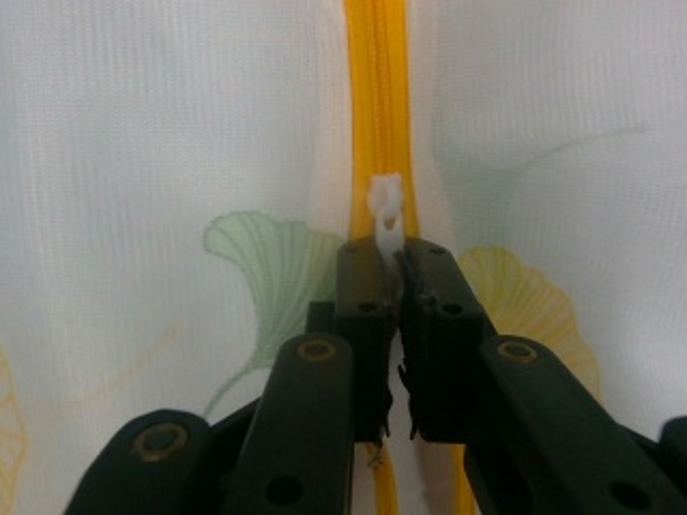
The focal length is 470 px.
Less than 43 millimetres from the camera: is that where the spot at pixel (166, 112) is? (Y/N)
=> N
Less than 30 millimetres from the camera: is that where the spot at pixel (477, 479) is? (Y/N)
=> N
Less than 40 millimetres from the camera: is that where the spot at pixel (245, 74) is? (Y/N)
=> N
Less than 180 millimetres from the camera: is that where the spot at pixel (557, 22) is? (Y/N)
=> Y
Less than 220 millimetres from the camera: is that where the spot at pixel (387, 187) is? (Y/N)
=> Y
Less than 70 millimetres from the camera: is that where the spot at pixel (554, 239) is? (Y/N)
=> N
